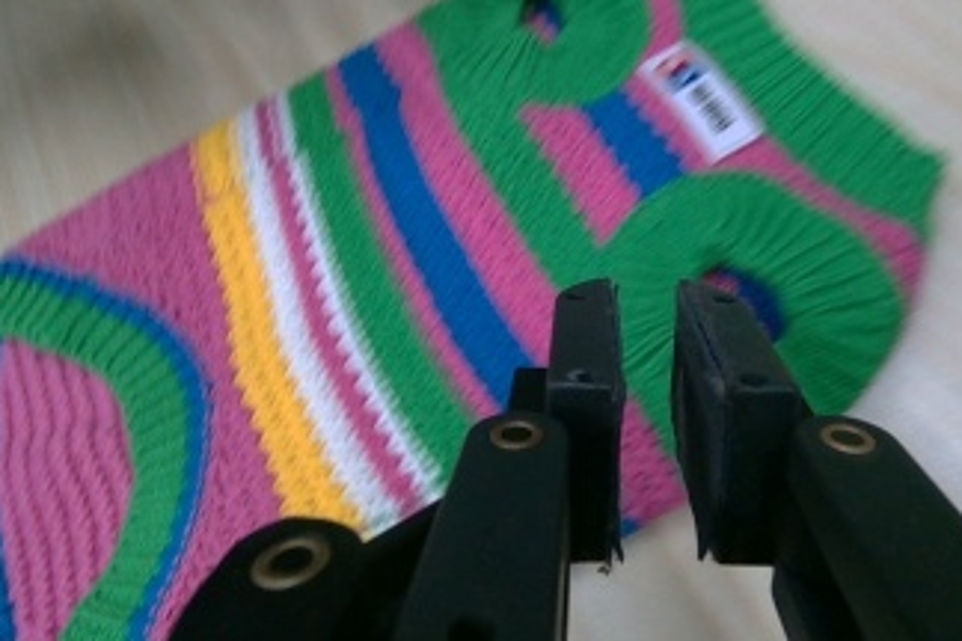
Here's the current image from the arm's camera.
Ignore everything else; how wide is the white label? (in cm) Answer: About 1.8 cm.
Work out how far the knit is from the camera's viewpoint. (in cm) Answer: About 17.2 cm.
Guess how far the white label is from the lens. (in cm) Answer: About 17.7 cm.
